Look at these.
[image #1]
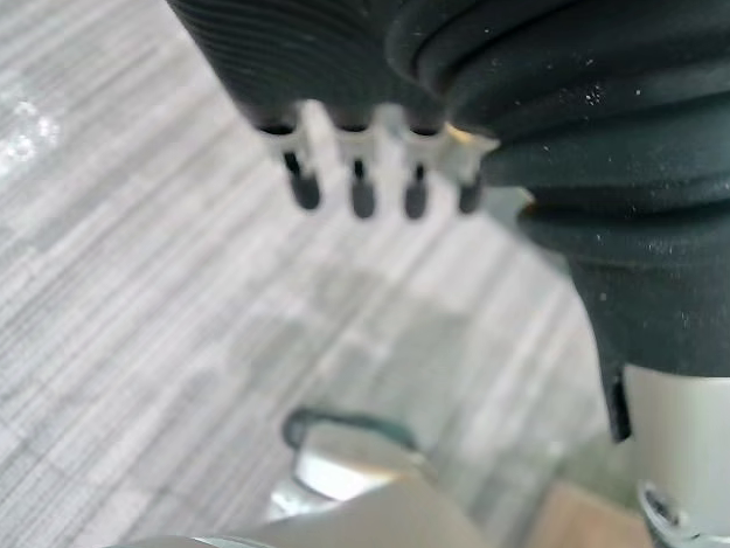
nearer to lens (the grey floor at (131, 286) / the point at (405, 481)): the point at (405, 481)
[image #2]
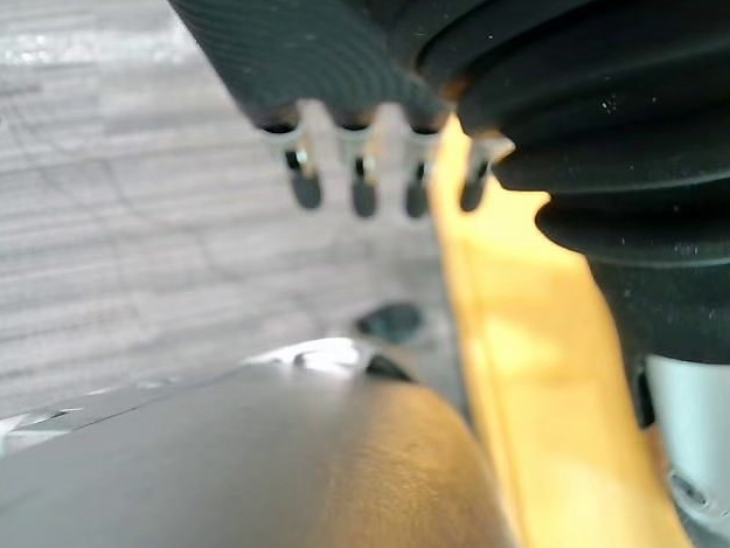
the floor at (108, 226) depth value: 53.1 cm
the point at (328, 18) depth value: 7.0 cm
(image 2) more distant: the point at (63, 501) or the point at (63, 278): the point at (63, 278)
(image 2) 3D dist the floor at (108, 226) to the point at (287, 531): 59.8 cm
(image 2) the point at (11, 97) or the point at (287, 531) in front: the point at (287, 531)
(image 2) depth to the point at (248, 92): 9.2 cm
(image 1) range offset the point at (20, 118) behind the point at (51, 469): 9.9 cm
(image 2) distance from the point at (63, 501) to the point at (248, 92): 11.2 cm
